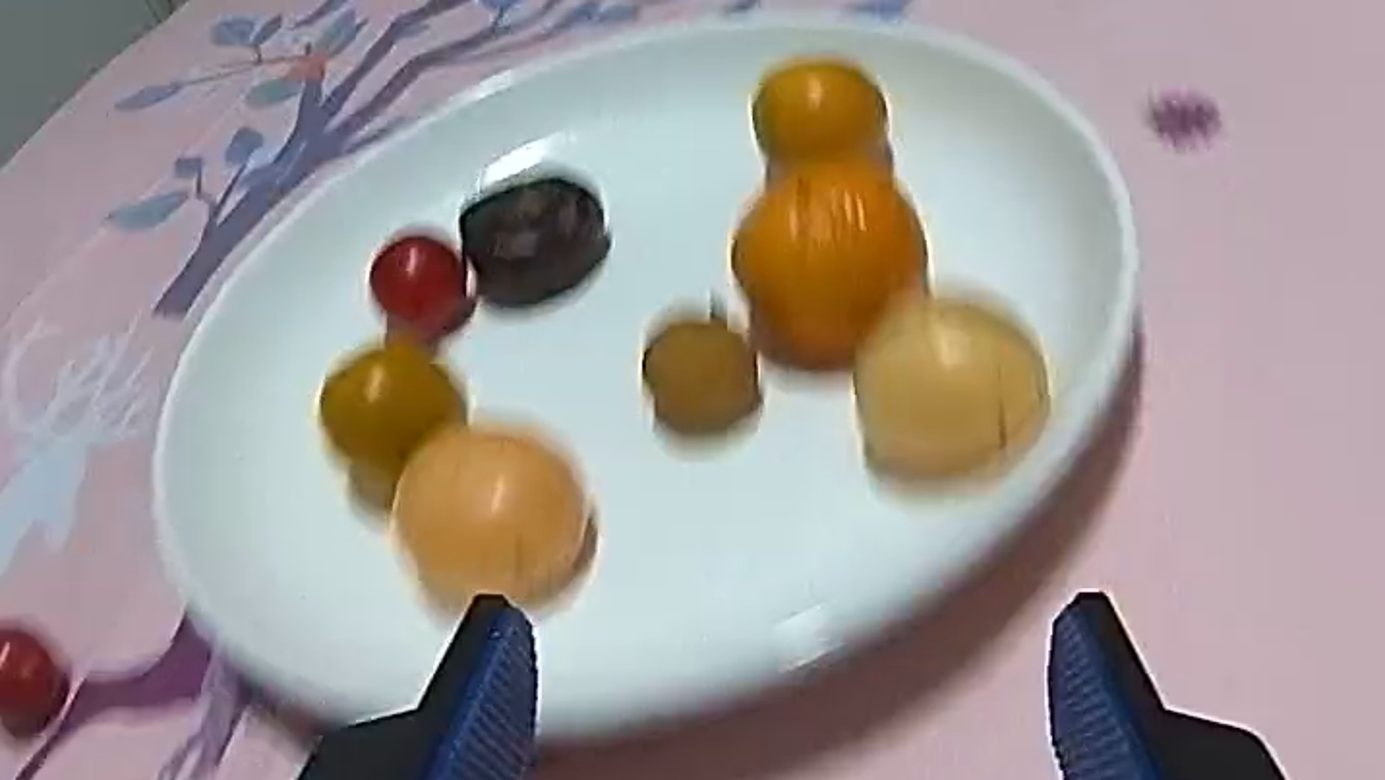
Which side, left or right, should the arm veer to avoid clipping the red tomato seen at (418, 285)?
(A) left
(B) right

(B)

Would a gripper nudging the amber tomato seen at (389, 401) straight to the image's vertical midline push it right or left?
(A) left
(B) right

(B)

